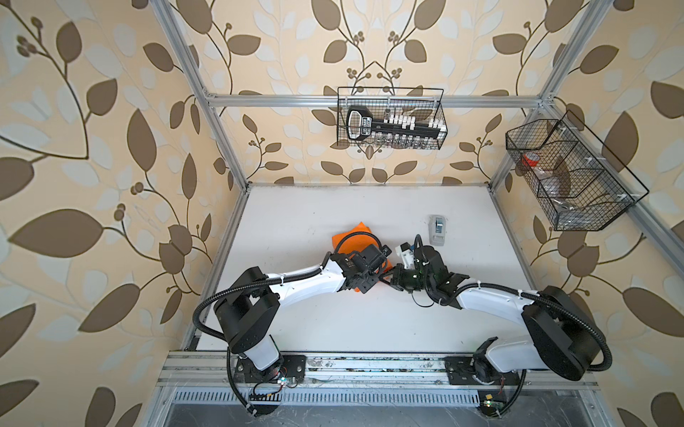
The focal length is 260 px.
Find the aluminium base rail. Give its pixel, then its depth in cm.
(192, 378), 74.2 cm
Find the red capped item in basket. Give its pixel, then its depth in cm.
(529, 158), 88.8 cm
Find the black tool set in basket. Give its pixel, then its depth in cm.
(360, 125), 86.1 cm
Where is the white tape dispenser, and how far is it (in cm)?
(437, 223), 102.3 cm
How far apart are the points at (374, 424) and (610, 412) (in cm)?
62.7
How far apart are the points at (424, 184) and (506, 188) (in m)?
0.357
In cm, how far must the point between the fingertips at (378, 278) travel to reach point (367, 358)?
23.6
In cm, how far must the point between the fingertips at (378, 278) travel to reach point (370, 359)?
23.8
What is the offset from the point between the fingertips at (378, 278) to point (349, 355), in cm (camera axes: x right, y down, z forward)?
-9.4, 21.5, -6.6
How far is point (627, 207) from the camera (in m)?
0.619
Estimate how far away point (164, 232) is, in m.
0.769
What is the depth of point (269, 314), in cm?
43.5
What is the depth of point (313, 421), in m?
0.686
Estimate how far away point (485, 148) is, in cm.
110.2
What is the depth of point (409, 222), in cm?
108.6
